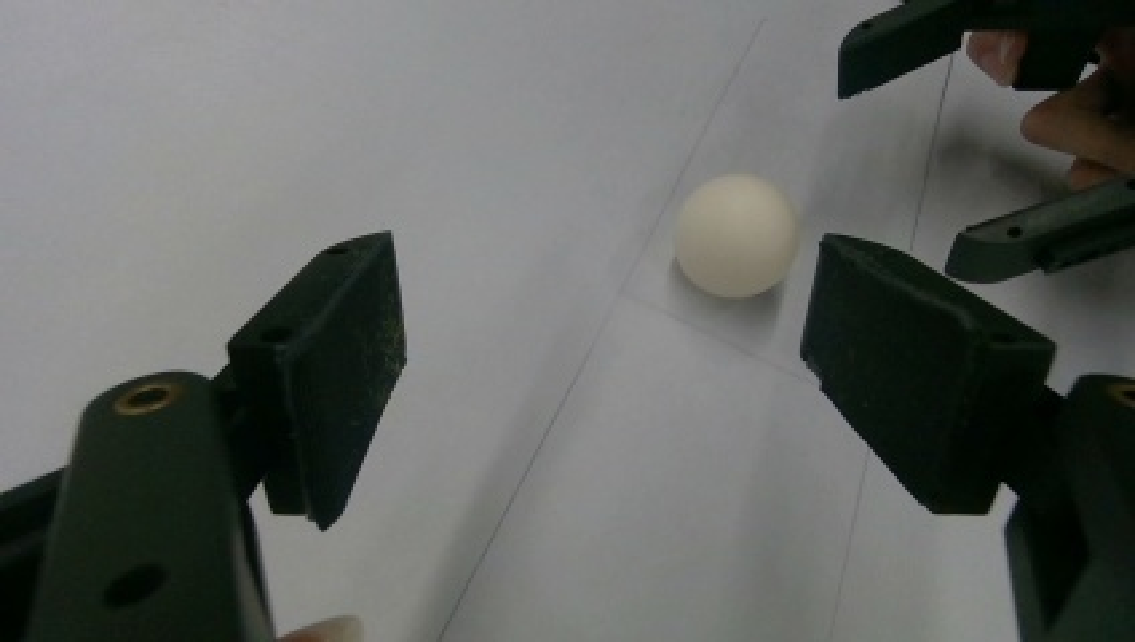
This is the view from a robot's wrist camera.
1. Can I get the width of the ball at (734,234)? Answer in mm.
39 mm
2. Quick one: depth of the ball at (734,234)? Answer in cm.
17.4 cm
